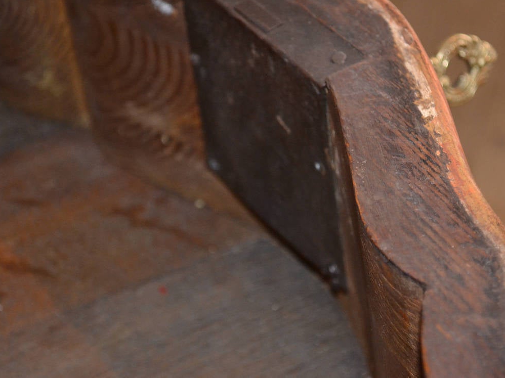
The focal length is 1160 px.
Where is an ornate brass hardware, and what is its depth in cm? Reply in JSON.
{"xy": [472, 59], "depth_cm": 51.0}
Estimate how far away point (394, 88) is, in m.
0.442
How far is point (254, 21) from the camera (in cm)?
46.8
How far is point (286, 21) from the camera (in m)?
0.469
